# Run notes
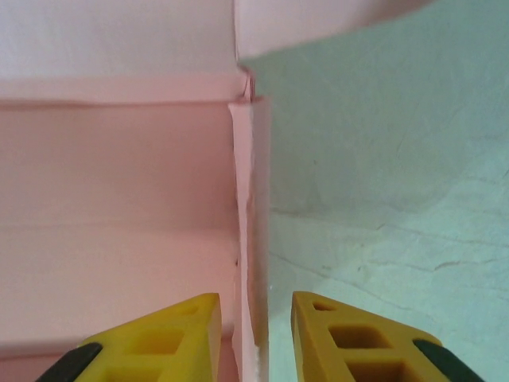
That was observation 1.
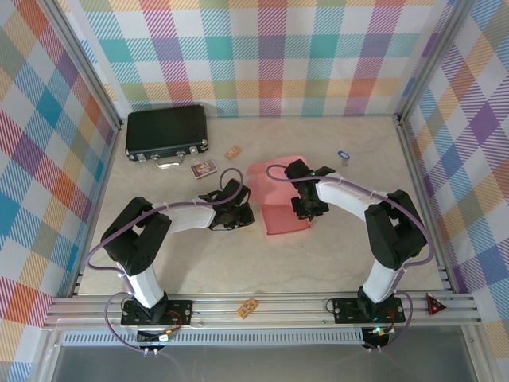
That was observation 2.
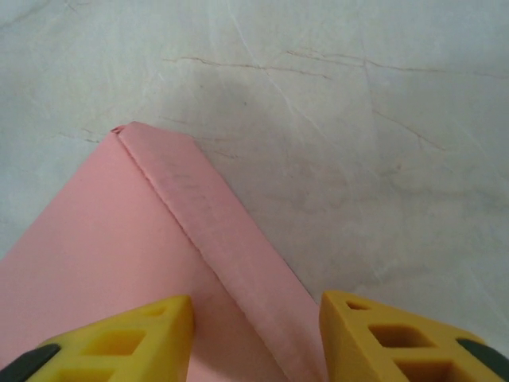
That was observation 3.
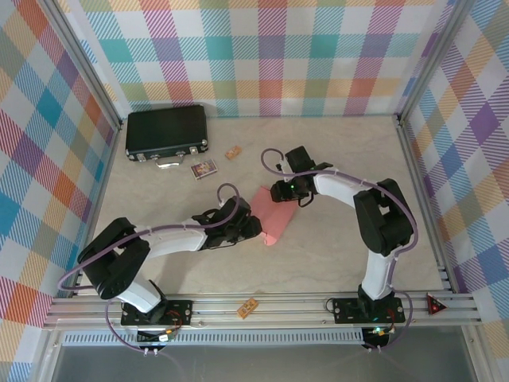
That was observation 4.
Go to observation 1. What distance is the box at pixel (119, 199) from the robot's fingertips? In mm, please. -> Roughly 63 millimetres.
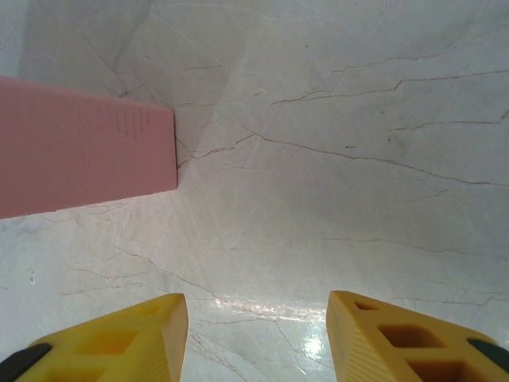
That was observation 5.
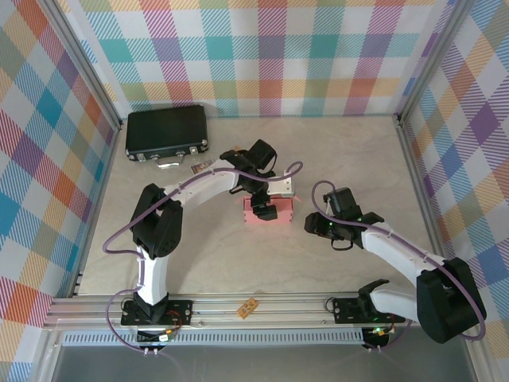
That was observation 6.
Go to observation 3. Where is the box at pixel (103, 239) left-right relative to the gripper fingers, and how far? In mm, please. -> 50 millimetres to the left.
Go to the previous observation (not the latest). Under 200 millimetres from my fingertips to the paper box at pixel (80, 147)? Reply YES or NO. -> YES.
